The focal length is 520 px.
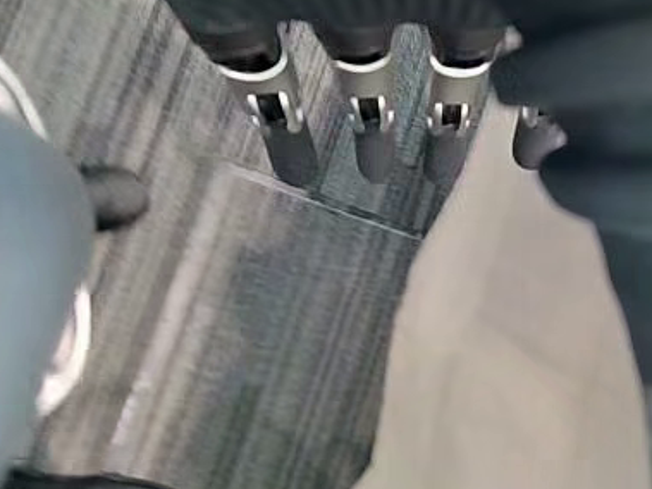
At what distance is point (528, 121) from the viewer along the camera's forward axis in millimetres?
135

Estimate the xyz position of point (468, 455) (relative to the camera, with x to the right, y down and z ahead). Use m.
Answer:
(0.086, 0.127, 0.309)

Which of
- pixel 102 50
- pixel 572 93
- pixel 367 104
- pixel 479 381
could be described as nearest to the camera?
pixel 572 93

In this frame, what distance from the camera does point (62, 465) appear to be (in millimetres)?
579

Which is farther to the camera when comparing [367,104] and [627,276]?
[367,104]

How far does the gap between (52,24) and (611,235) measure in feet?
1.944

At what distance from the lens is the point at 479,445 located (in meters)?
0.302

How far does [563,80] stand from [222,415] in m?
0.594

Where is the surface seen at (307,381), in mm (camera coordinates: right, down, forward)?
(-18, 154, 608)

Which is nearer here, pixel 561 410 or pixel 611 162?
pixel 611 162

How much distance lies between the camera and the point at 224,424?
0.599 meters

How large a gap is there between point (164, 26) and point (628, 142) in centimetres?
57.2

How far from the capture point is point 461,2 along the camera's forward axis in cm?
7.6

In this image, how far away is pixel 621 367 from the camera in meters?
0.232

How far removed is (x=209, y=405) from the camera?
0.595 metres

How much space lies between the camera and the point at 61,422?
0.575m

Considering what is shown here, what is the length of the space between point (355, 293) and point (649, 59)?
566 mm

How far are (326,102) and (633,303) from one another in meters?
0.551

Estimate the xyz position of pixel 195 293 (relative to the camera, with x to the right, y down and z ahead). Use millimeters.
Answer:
(-131, 50, 582)

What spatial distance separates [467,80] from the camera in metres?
0.134

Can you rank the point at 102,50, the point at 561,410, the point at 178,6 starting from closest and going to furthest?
the point at 178,6
the point at 561,410
the point at 102,50

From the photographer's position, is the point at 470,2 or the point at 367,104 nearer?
the point at 470,2
